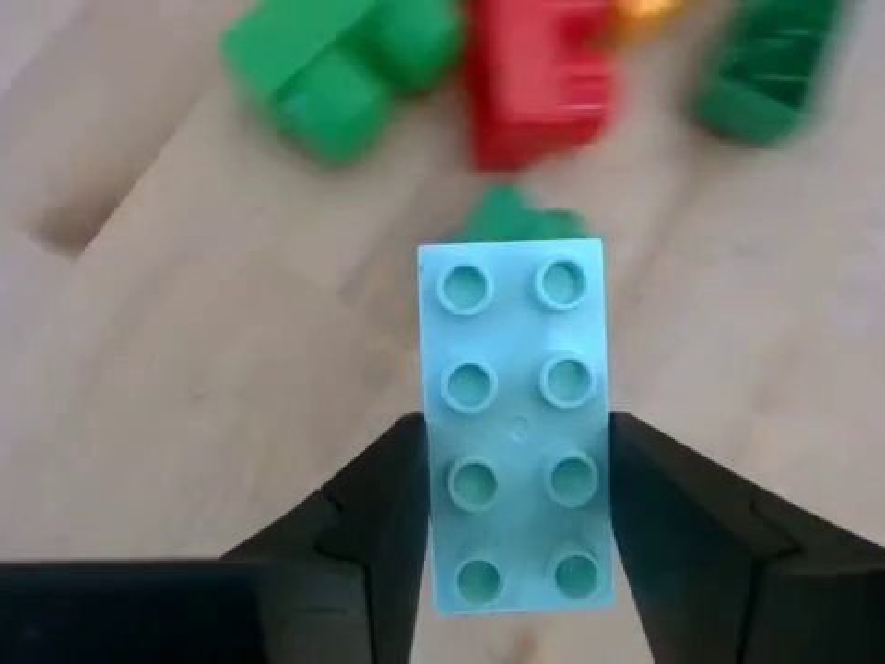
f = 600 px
At full length, the light blue brick measures close to 0.06 meters.
A gripper closing on the light blue brick needs an opening of about 0.03 meters.
